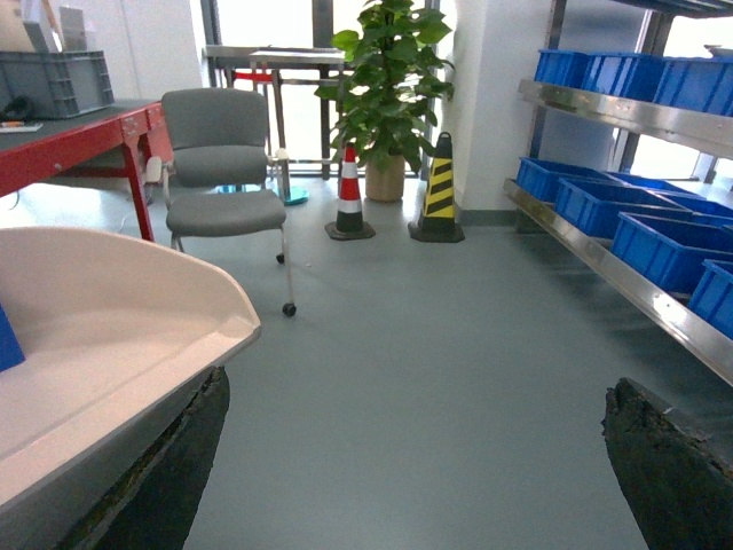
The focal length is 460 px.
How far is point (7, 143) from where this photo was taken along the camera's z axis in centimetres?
133.3

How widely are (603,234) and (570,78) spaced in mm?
749

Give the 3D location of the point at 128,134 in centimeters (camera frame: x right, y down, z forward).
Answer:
(-107.8, -64.9, 195.9)

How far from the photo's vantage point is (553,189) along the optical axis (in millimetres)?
2399

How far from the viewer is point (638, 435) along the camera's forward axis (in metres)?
0.09

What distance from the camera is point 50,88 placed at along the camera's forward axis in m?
1.70

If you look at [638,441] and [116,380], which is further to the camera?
[116,380]

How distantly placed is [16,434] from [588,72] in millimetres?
2333

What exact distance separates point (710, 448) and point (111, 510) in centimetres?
9.2

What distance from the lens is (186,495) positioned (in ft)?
0.27

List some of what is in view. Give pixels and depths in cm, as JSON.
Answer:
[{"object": "steel-framed shelf rack", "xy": [596, 246], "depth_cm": 195.3}]

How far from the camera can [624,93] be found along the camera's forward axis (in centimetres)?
174.6

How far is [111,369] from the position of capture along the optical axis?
0.24 meters

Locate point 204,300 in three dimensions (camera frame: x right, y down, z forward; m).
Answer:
(-0.099, 0.009, 0.261)

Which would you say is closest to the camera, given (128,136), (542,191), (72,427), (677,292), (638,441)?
(638,441)

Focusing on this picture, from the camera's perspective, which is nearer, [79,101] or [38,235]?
[38,235]

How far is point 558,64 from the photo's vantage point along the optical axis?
2.21 meters

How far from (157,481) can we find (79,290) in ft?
0.80
